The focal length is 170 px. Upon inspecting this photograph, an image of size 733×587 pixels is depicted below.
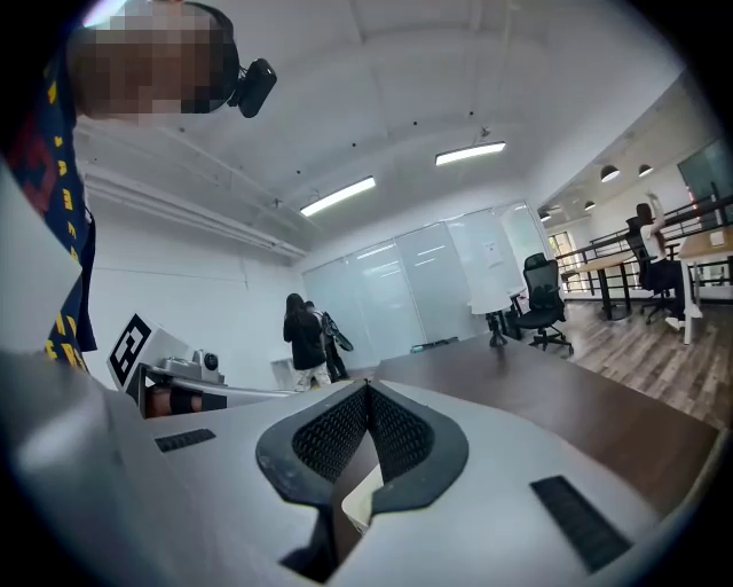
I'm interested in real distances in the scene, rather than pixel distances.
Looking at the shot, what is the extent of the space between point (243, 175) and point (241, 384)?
257.9 centimetres

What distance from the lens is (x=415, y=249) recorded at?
311.4 cm

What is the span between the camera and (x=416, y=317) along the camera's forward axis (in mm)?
3097

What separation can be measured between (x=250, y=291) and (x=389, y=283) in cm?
245.2

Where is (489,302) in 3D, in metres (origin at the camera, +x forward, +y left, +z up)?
(0.779, -0.616, -0.039)

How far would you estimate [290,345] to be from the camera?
2927 mm

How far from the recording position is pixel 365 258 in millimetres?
3333

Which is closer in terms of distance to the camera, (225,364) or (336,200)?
(225,364)

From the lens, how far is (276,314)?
113.63 inches

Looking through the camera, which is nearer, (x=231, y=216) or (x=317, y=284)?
(x=231, y=216)

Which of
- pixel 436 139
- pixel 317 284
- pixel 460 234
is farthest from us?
pixel 317 284

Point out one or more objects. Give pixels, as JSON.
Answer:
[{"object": "cream container", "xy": [364, 500]}]

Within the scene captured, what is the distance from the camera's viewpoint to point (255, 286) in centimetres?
265.2

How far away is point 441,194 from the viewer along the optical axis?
117.95 inches

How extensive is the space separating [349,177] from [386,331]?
9.612ft

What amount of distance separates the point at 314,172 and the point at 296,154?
1.604 ft

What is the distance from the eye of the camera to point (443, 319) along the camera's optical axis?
298.0 centimetres

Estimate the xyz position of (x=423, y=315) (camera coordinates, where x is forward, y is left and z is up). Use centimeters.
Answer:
(306.8, -99.3, -39.3)
